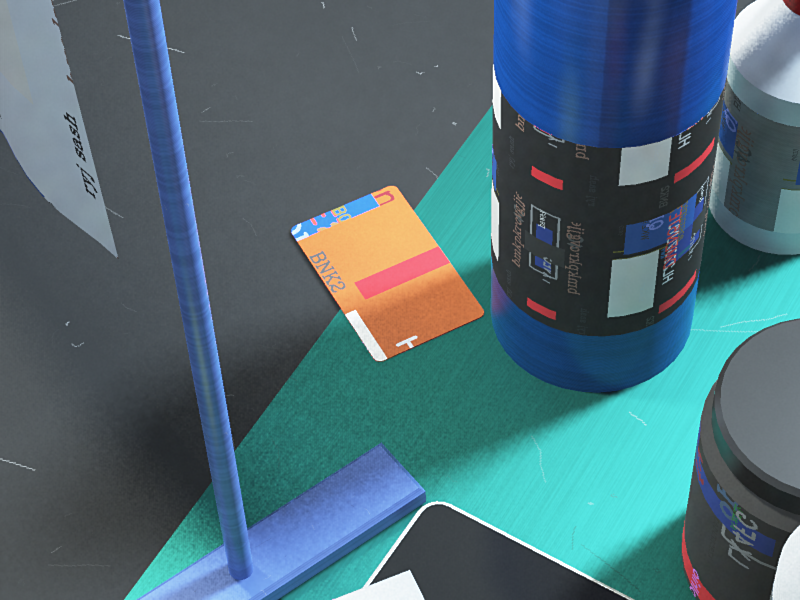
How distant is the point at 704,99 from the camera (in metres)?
0.752

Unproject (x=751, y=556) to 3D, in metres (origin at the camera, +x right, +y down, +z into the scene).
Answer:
(0.127, 0.093, 0.748)

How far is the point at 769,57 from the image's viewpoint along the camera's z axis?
2.763 feet

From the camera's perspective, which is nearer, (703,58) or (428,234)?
(703,58)

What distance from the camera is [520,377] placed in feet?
2.889

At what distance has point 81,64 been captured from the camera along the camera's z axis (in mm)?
1003

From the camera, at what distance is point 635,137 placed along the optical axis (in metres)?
0.748

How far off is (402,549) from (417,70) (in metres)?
0.272

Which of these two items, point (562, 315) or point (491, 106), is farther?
point (491, 106)

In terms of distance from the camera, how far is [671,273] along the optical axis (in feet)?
2.707

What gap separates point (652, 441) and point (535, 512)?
0.198 feet

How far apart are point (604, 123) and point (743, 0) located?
30.3 centimetres

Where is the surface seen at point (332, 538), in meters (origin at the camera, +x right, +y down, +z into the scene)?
(-0.027, 0.095, 0.821)

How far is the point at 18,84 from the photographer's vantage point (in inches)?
29.88

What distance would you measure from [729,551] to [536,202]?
15.1 cm

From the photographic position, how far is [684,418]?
86.5 cm

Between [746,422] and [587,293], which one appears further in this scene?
[587,293]
